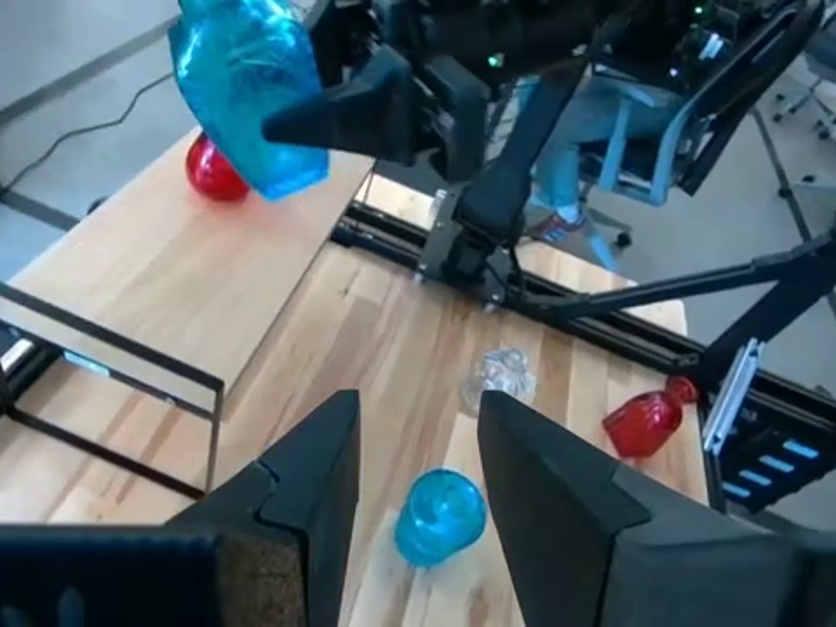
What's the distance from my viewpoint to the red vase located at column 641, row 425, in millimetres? ~649 millimetres.
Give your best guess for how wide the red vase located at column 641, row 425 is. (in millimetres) ~56 millimetres.
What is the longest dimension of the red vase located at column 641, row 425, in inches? ~4.3 inches.
